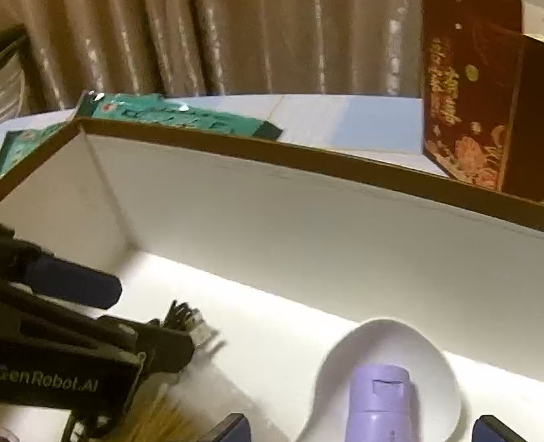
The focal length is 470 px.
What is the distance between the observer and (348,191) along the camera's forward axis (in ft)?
0.698

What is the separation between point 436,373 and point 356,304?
0.069 metres

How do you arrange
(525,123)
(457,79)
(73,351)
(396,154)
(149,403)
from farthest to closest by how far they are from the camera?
(396,154) > (457,79) > (525,123) > (149,403) > (73,351)

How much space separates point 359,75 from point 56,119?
97.4 cm

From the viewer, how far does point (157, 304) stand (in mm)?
314

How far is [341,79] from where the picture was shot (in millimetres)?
1362

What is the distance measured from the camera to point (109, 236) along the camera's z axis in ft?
1.126

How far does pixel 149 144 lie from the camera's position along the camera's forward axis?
10.59 inches

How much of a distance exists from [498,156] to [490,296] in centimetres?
14.0

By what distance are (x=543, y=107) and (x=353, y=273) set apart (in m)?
0.174

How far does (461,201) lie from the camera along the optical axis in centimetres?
18.4

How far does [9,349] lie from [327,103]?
0.441 meters

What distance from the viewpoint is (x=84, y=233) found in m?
0.321

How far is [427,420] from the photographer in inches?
8.00

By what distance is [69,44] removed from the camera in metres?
1.399

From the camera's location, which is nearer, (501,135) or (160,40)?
(501,135)

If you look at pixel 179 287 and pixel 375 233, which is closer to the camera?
pixel 375 233

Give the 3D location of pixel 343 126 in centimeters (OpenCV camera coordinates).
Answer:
(6.8, -9.4, 45.9)

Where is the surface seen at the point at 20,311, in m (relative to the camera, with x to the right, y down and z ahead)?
(-0.074, 0.022, 0.123)

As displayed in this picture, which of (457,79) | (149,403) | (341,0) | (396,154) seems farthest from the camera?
(341,0)

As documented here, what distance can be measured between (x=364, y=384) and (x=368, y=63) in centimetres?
124.5

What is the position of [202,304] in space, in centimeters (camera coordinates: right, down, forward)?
(-4.6, 5.3, 30.5)

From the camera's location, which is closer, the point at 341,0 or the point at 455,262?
the point at 455,262
